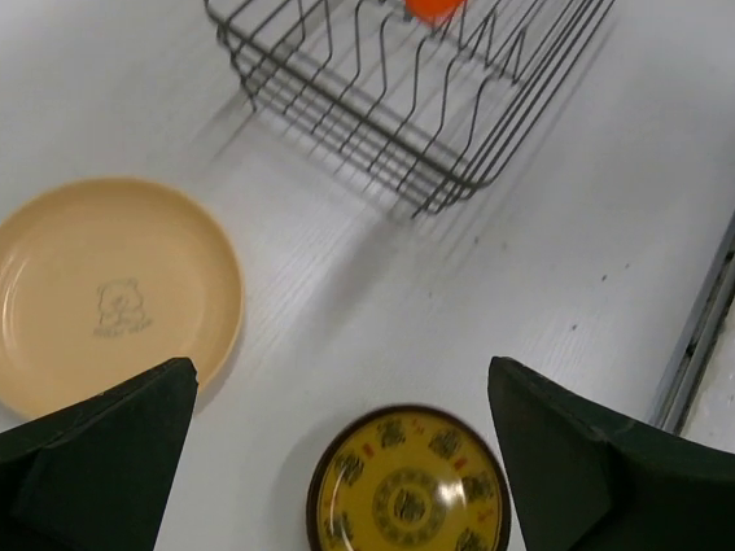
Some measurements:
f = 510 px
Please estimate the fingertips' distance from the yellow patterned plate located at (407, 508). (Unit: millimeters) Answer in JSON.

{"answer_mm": 258}

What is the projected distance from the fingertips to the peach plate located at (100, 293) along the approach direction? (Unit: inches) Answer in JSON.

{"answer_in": 7.1}

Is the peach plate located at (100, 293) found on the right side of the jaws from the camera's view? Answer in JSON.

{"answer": false}

